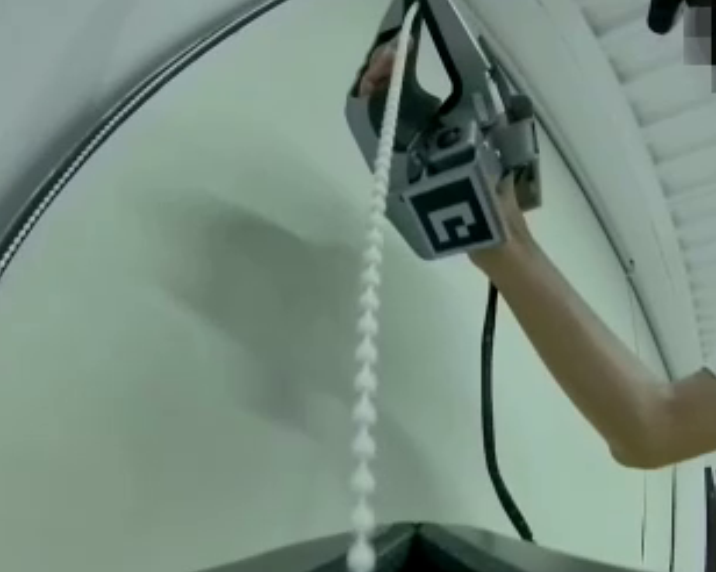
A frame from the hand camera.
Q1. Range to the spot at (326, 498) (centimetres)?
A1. About 24 centimetres from the camera.

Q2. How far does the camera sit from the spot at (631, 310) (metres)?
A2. That's 1.32 metres.

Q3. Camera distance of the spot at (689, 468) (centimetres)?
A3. Looks like 158 centimetres.

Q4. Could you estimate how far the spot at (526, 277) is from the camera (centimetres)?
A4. Approximately 26 centimetres.

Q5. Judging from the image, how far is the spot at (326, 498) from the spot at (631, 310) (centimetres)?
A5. It's about 167 centimetres.

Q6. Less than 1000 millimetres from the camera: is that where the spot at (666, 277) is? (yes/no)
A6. No.

